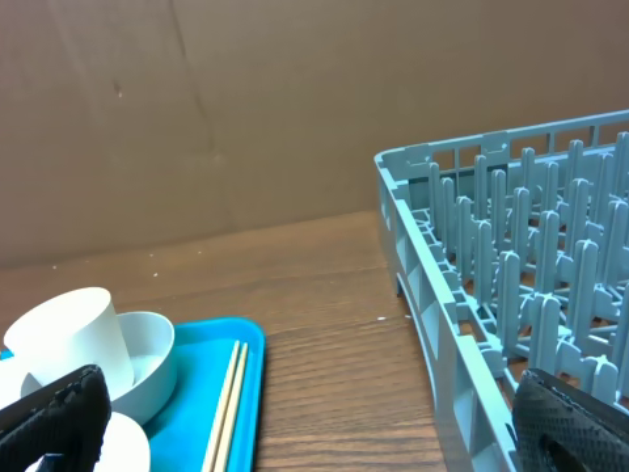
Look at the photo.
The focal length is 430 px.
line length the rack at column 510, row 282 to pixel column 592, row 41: 42.7 centimetres
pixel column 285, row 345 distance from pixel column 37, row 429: 32.8 centimetres
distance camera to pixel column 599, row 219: 45.7 centimetres
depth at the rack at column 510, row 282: 29.0 centimetres
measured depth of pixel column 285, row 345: 39.2 centimetres
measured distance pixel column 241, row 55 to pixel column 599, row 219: 45.8 centimetres
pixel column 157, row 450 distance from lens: 30.7 centimetres
